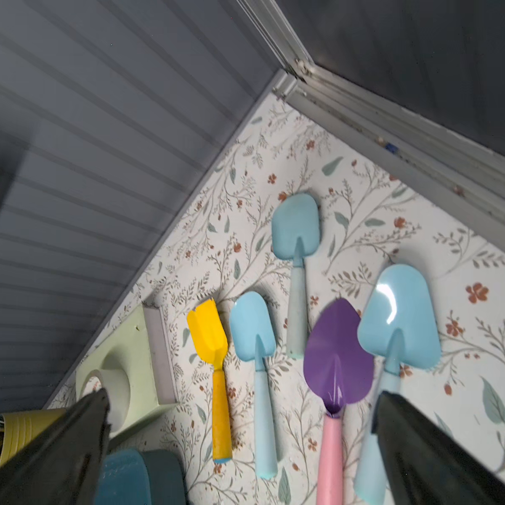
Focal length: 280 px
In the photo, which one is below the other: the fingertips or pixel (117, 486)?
pixel (117, 486)
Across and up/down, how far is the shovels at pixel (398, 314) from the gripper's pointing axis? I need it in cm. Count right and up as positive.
[+15.4, -9.7]
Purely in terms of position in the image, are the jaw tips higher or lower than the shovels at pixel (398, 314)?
lower
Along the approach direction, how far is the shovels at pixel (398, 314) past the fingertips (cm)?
16.7
